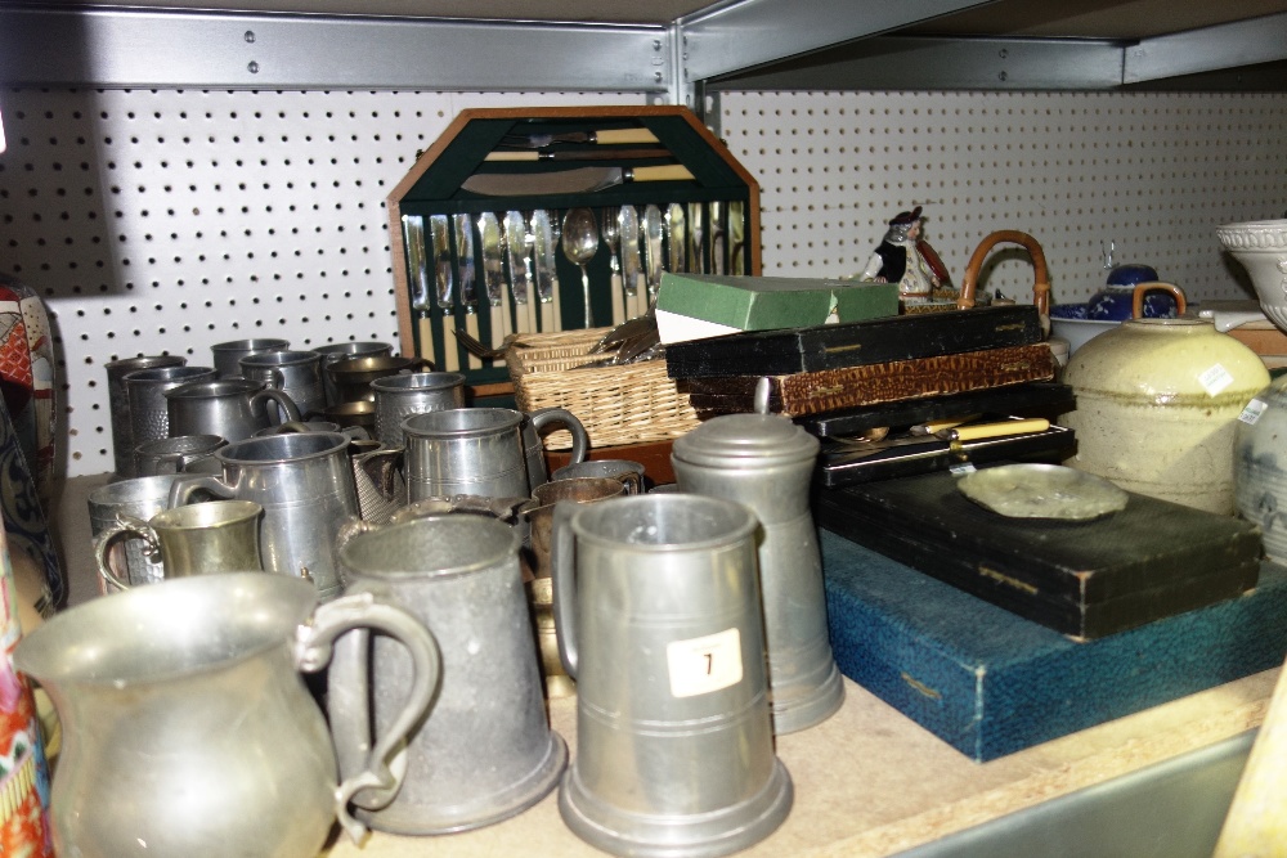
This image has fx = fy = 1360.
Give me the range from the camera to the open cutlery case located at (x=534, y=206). That's 128.3 cm.
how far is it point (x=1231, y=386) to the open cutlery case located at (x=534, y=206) About 64.1 cm.
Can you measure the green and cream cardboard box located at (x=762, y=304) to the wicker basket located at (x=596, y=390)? About 20.3 cm apart.
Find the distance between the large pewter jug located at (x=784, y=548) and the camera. Roughly 76.6 cm.
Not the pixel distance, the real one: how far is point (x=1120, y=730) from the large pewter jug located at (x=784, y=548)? The distance is about 21.7 cm.
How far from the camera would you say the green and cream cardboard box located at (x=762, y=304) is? Roughly 95.0 cm.
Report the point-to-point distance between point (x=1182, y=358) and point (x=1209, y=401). Straight line: 3.6 cm.
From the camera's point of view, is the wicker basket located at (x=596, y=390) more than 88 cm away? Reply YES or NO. YES.
